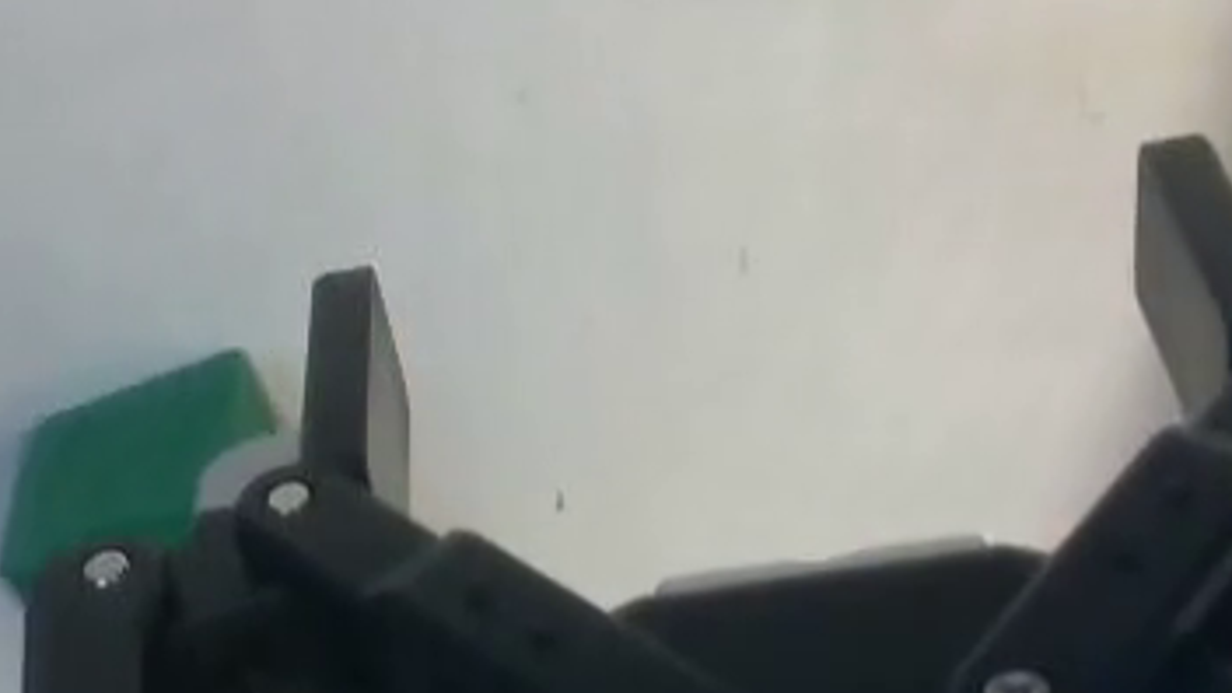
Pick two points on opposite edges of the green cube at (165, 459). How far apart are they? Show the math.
True size ≈ 5.6 cm
Edge pixels: (8, 517), (274, 420)
Size in pixels = √((274 − 8)² + (517 − 420)²) = 283 px
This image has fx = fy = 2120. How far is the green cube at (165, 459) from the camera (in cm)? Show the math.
Depth = focal length × true size / size in pixels = 2120 × 5.6 / 283 = 42.0 cm
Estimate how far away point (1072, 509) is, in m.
0.473
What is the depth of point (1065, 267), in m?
0.436
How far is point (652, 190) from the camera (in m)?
0.422
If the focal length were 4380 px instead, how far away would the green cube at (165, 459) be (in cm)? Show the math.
Depth = focal length × true size / size in pixels = 4380 × 5.6 / 283 = 86.7 cm
